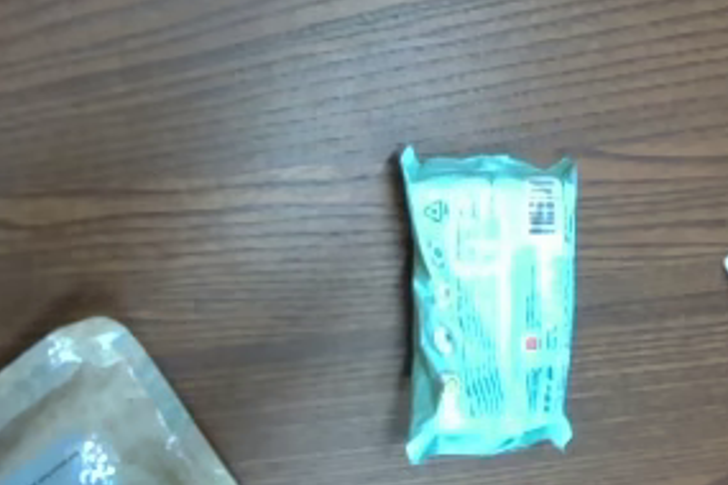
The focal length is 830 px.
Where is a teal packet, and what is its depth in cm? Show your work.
Position in the image: (491, 208)
Opposite edges: (487, 157), (495, 453)
Apparent span = sqrt((495 - 487)^2 + (453 - 157)^2) = 296 px
Physical span ≈ 12.6 cm
Depth = focal length * physical span / apparent span = 830 * 12.6 / 296 = 35.3 cm
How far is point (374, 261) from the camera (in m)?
0.364
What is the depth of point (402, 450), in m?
0.369
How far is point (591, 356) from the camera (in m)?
0.386
